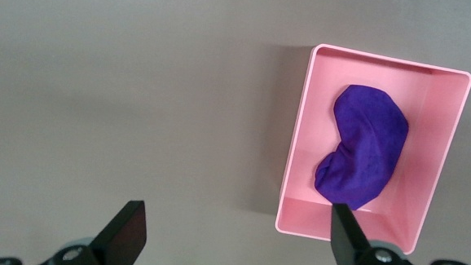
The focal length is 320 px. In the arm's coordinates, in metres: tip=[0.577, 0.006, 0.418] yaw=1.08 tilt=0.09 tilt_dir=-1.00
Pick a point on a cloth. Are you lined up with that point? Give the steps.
Cloth: pixel (366, 143)
Where the gripper would land: (264, 83)
Error right in the picture ~ 0.183 m
Error up in the picture ~ -0.105 m
Picture right, in the arm's axes = (cos(yaw), sin(yaw)) = (cos(1.08), sin(1.08)) = (0.471, 0.882)
Picture up, in the arm's axes = (-sin(yaw), cos(yaw)) = (-0.882, 0.471)
Move = error right * picture right + error up * picture up = 0.183 * (0.471, 0.882) + (-0.105) * (-0.882, 0.471) = (0.179, 0.112) m
New position = tip + move = (0.577, 0.006) + (0.179, 0.112) = (0.756, 0.118) m
Length of the move = sqrt(0.179**2 + 0.112**2) = 0.211 m
Lined up (within 0.02 m)? 0.211 >= 0.02, so no
